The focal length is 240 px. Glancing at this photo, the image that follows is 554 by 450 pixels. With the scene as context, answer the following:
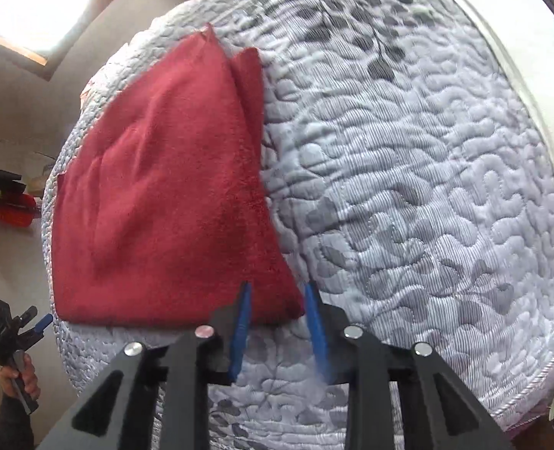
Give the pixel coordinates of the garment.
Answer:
(161, 194)

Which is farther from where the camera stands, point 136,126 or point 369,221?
point 136,126

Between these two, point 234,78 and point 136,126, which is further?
point 136,126

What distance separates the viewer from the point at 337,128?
0.18 meters

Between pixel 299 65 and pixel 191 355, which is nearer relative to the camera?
pixel 191 355

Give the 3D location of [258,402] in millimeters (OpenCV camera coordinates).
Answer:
(-19, 184, 192)

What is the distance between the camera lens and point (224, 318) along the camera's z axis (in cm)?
8.7

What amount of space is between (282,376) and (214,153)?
0.22 meters

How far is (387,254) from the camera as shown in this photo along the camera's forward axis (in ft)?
0.55

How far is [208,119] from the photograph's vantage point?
0.20 m

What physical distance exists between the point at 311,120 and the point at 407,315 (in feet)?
0.60

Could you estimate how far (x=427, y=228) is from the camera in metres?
0.16

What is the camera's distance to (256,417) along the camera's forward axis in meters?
0.19

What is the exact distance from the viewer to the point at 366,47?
0.568 ft

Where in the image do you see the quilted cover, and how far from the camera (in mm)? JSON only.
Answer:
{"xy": [410, 210], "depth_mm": 165}

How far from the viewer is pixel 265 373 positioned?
0.19 meters

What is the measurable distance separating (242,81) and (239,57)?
3.7 centimetres

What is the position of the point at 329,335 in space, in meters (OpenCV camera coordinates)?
(0.019, 0.040, 0.077)

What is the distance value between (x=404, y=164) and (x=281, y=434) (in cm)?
29.6
